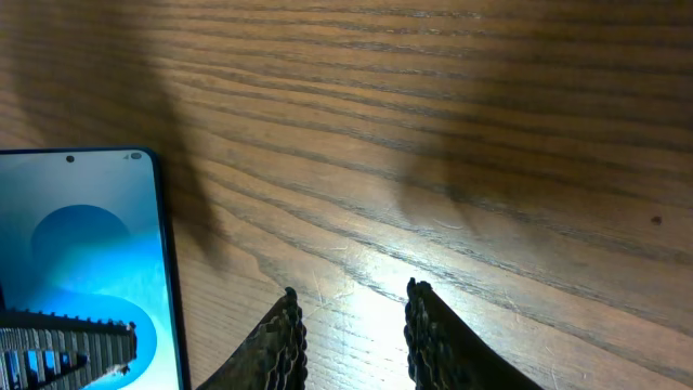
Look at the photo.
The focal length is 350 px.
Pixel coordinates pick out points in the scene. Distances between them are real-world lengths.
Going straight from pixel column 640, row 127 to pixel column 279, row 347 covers 11.6 cm.
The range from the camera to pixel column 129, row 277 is 18.0 cm.
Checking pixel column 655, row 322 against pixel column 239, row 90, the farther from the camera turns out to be pixel column 239, row 90.
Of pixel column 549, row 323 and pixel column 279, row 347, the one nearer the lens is pixel column 279, row 347.
